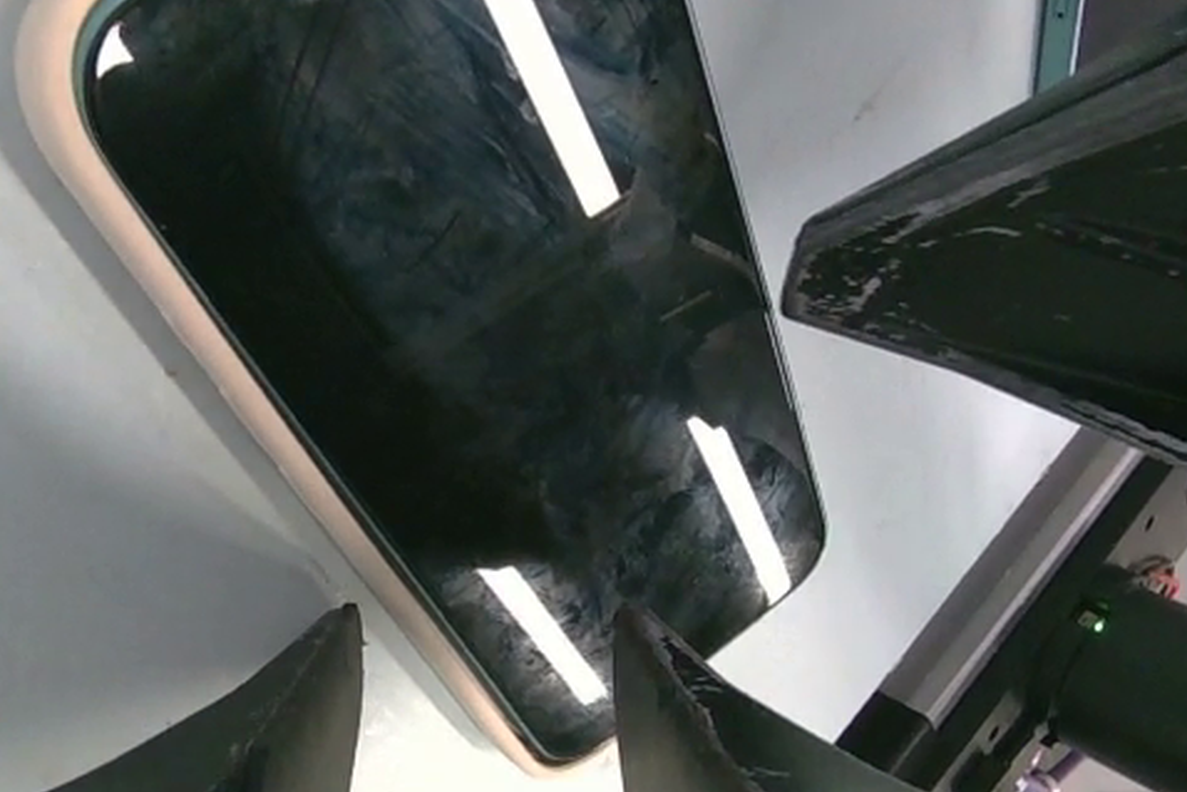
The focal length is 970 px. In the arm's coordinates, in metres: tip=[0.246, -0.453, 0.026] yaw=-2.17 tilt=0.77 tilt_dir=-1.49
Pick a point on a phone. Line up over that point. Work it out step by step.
Phone: at (398, 155)
Going straight down, the gripper lands at: (471, 620)
Offset right in the image ~ -0.012 m
Offset up in the image ~ 0.069 m
Image right, in the arm's axes = (cos(yaw), sin(yaw)) = (cos(-2.17), sin(-2.17)) = (-0.564, -0.826)
Image up, in the arm's axes = (-sin(yaw), cos(yaw)) = (0.826, -0.564)
Move = offset right * image right + offset up * image up = -0.012 * (-0.564, -0.826) + 0.069 * (0.826, -0.564) = (0.064, -0.029) m
New position = tip + move = (0.246, -0.453) + (0.064, -0.029) = (0.310, -0.482) m
Distance to move = sqrt(0.064**2 + (-0.029)**2) = 0.070 m
Lined up already (within 0.02 m)? 0.070 >= 0.02, so no
